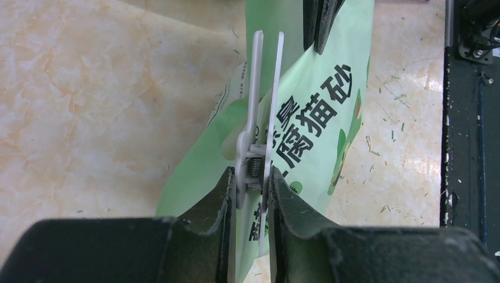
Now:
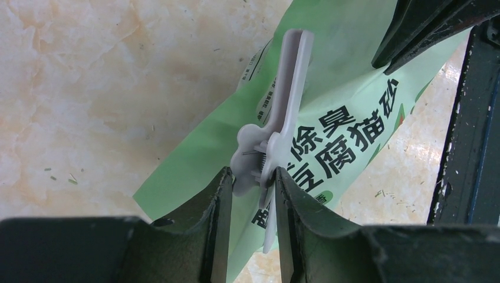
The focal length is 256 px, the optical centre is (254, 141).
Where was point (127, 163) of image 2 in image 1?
[147, 200]
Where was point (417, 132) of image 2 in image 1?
[411, 146]
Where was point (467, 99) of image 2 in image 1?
[454, 111]
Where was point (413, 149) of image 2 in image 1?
[410, 163]
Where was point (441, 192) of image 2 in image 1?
[448, 202]
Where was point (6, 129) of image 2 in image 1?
[47, 179]
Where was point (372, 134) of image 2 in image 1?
moved
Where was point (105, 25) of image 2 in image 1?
[124, 86]
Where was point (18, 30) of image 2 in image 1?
[58, 99]
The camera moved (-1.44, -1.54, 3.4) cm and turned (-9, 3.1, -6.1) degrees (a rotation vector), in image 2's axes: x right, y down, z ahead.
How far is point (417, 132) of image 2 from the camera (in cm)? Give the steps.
Same point in image 1: (411, 146)
Lens distortion: small
Corrected for the turn = (411, 146) rotated by (9, -3.1, 6.1) degrees = (394, 122)
Disparity in x = 394 - 417 = -23 px
Pixels from centre = 394 - 254 = 140 px
Depth = (focal length * move right - pixels from centre * move ahead) / disparity = (256 * (-1.44) - 140 * 3.4) / (-23) = (-368.64 - 476) / (-23) = -844.64 / (-23) = 36.7 cm
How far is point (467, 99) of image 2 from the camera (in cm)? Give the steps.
Same point in image 1: (454, 111)
Lens distortion: small
Corrected for the turn = (454, 111) rotated by (9, -3.1, 6.1) degrees = (441, 92)
Disparity in x = 441 - 467 = -26 px
Pixels from centre = 441 - 254 = 187 px
Depth = (focal length * move right - pixels from centre * move ahead) / disparity = (256 * (-1.44) - 187 * 3.4) / (-26) = (-368.64 - 635.8) / (-26) = -1004.44 / (-26) = 38.6 cm
